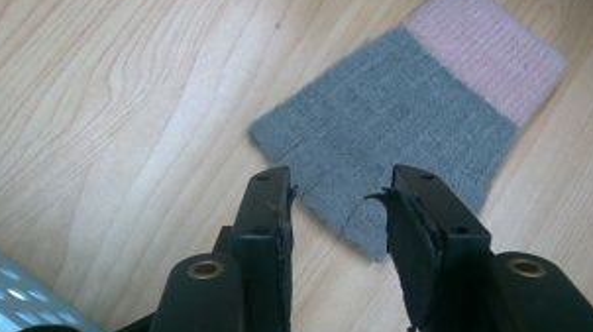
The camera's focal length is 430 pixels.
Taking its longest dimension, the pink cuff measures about 8.7 cm.
